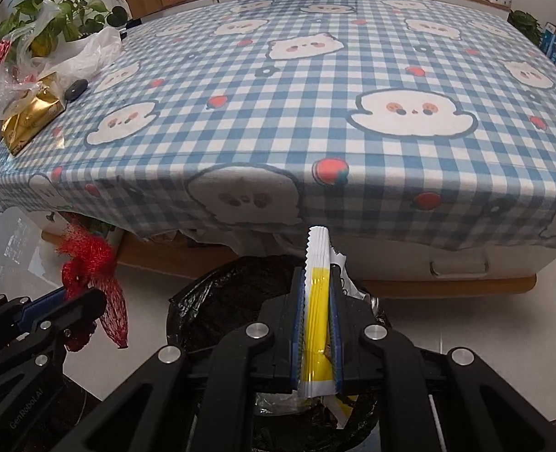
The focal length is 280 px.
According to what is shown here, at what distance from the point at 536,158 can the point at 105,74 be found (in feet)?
2.254

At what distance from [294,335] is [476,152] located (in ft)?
0.700

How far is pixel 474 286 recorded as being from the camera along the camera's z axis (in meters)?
0.393

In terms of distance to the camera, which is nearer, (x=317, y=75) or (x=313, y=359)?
(x=313, y=359)

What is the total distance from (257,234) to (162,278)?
1.375 feet

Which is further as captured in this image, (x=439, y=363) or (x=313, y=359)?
(x=313, y=359)

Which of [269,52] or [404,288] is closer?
[269,52]

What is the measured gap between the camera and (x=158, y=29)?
0.525 metres

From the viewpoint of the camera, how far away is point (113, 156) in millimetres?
262

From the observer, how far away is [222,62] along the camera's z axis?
0.329 m

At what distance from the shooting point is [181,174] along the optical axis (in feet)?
0.756

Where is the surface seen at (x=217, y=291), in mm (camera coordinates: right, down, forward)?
(-86, 92, 387)

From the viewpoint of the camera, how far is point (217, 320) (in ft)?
1.342

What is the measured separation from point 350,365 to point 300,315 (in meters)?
0.026

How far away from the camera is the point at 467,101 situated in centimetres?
22.0

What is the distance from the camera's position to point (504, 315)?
483mm

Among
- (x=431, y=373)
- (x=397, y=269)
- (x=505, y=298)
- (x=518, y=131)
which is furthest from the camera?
(x=505, y=298)

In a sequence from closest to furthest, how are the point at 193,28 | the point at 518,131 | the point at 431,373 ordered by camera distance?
the point at 431,373, the point at 518,131, the point at 193,28

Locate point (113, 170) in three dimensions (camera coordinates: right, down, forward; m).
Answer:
(-0.171, -0.052, 0.250)

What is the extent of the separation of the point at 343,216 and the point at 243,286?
0.228 meters

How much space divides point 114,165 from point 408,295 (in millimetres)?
457

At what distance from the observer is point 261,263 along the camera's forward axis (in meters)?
0.388

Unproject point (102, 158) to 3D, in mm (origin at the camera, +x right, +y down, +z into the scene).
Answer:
(-200, -69, 265)
